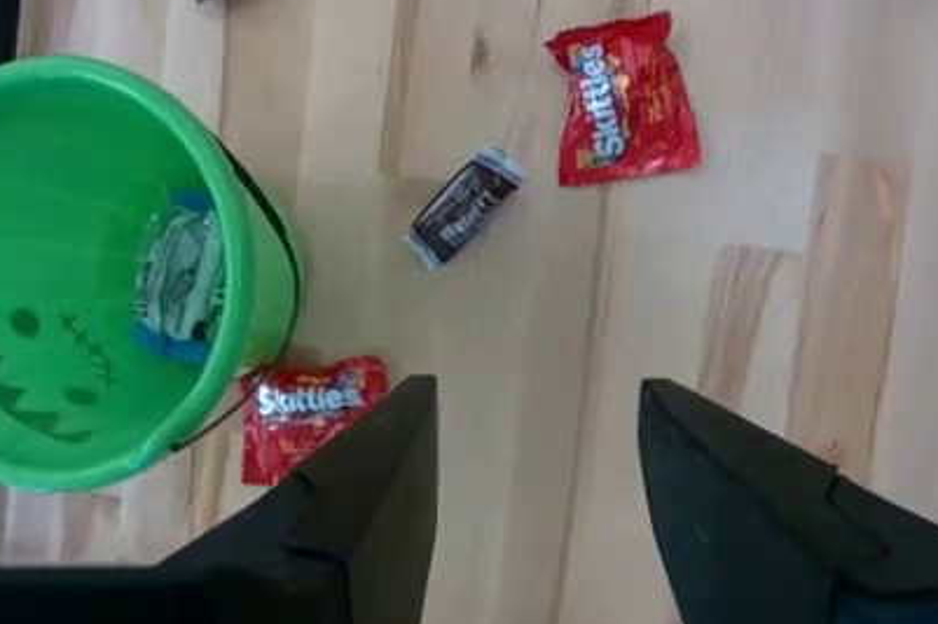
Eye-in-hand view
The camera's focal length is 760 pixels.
the blue-and-white wrapper at (178, 276) observed depth (cm) = 40
sideways move to the blue-and-white wrapper at (178, 276) (cm) = left: 16
